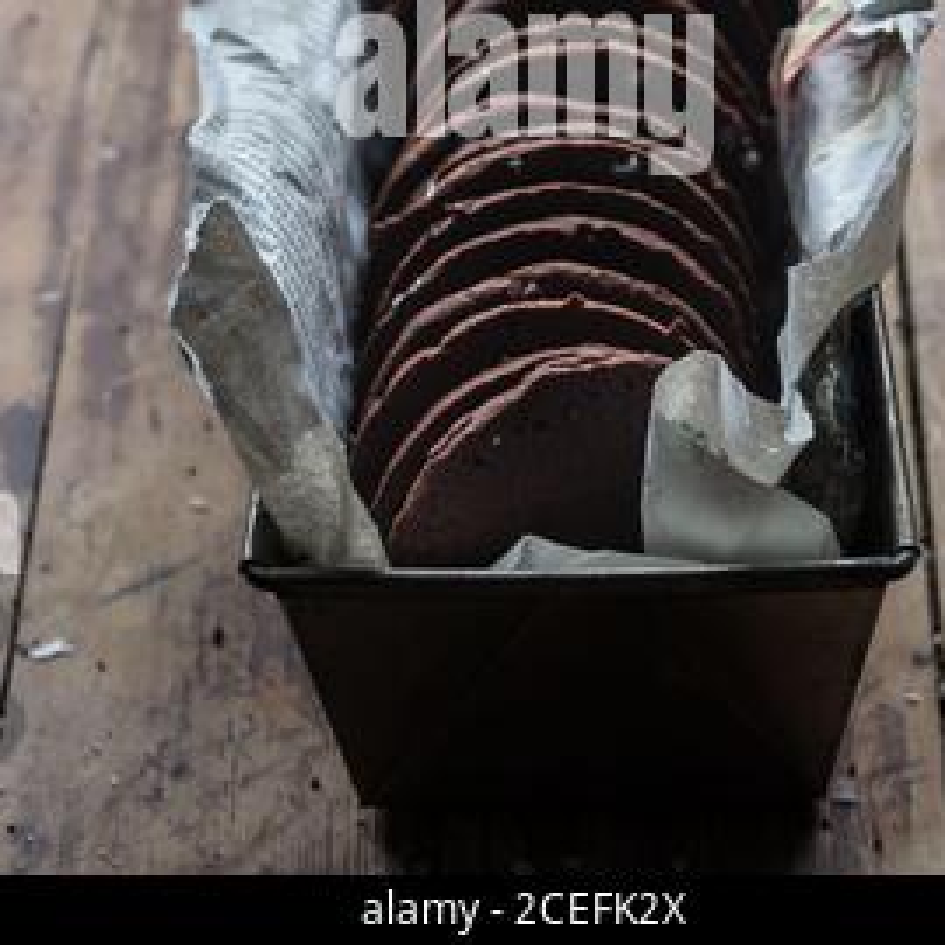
Estimate the true distance between the dark rusty baking tin seen at x=600, y=645 and the chocolate cookie seen at x=537, y=467. I need it in cm. Number only. 3.3
What's the length of the vector from the stack of chocolate cookies seen at x=568, y=197 to the spot at x=813, y=533 (cm)? Number only. 8.2
What is the distance between the spot at x=628, y=190 and the spot at x=271, y=166, measured point to point (cm)? Number only. 6.7
distance camera the stack of chocolate cookies
I need it in cm. Number only. 80.1
Tell me the distance from the viewpoint to the dark rusty baking tin. I need it in cm. Number only. 76.6
